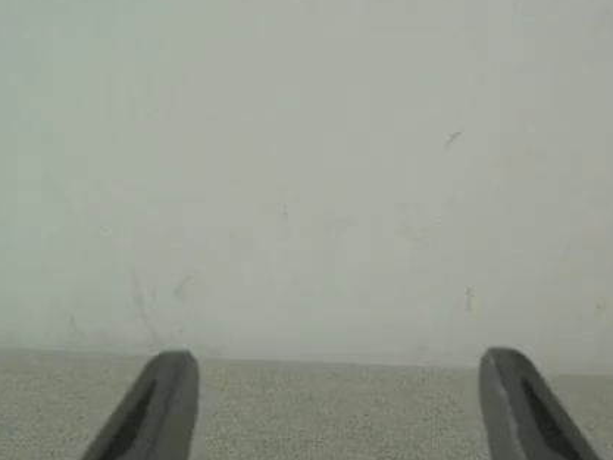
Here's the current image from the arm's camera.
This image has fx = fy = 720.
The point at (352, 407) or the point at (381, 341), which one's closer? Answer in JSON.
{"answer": "point at (352, 407)"}
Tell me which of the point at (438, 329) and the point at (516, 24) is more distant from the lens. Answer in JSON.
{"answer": "point at (438, 329)"}
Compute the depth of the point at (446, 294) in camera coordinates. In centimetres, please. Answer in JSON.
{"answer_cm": 57.4}
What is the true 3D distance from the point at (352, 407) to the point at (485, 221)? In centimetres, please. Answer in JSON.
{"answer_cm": 21.5}
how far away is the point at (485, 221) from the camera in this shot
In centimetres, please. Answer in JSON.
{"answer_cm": 55.0}
